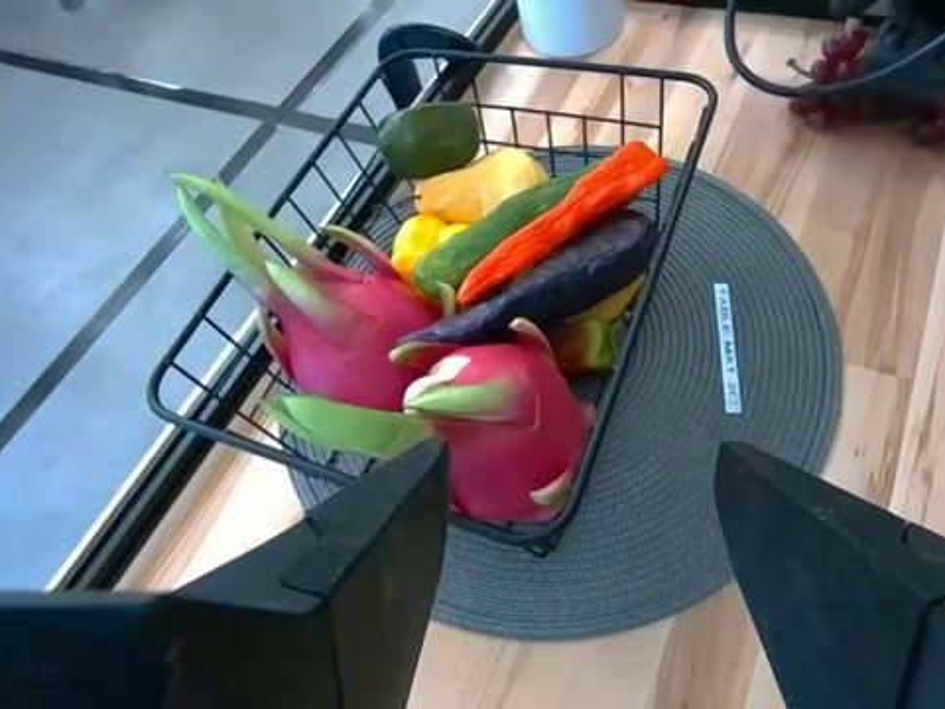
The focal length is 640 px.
In the approach direction, what's the distance between the fingertips and the carrot (mm)? About 264 millimeters.
Is the closest approach of the TCP's axis to the carrot within 30 millimeters? (yes/no) Yes.
